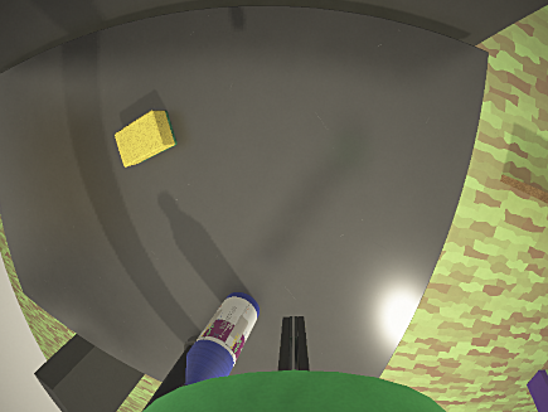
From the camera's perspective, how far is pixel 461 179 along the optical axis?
0.996 feet

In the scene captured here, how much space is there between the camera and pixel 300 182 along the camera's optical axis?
1.198 feet

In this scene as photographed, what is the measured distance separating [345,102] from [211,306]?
1.327 feet

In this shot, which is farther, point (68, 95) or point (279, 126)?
point (68, 95)

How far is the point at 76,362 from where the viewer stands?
0.876 metres

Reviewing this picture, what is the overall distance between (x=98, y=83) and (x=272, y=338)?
57.3 centimetres

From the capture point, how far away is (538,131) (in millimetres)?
889

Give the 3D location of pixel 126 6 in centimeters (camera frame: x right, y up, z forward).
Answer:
(-26.5, 36.4, 35.5)

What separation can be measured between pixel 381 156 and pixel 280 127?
135mm

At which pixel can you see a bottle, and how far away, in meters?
[222, 339], 0.335 meters

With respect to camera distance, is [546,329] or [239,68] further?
[546,329]

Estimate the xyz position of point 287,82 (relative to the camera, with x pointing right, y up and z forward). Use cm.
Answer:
(1.7, 16.1, 33.2)

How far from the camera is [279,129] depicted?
1.158 ft

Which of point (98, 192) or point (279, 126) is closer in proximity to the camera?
point (279, 126)

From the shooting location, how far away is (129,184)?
444mm

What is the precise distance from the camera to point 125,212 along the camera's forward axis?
464 mm

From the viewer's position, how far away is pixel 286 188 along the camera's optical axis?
37.3 centimetres

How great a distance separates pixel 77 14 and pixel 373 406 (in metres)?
0.635

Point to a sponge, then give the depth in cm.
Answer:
[145,137], 36.5 cm
